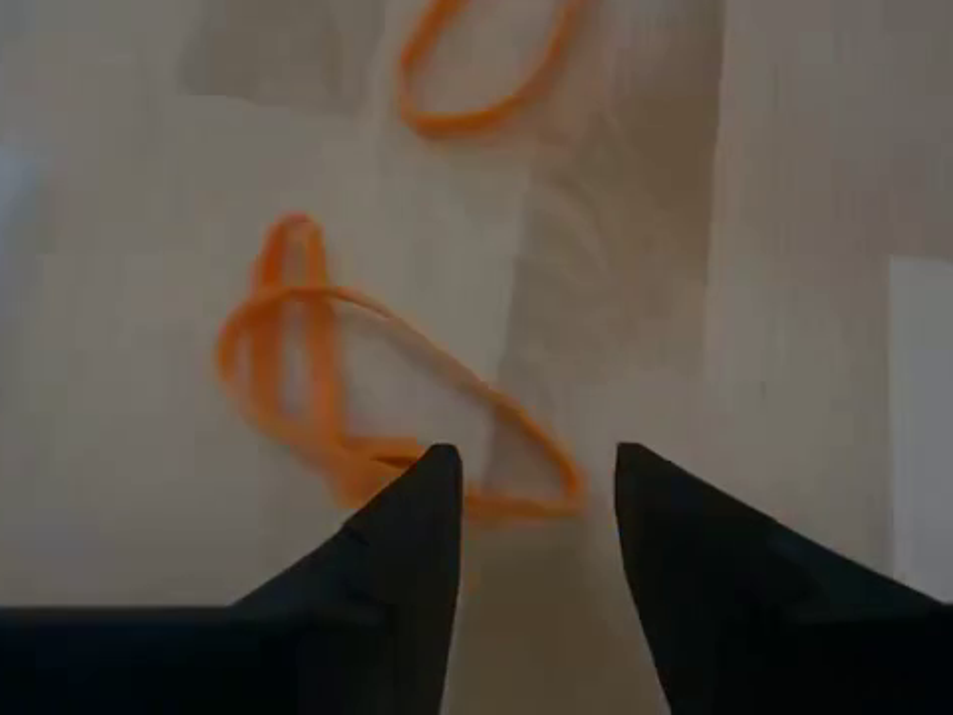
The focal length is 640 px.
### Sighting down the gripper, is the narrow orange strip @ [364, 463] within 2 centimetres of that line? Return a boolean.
False

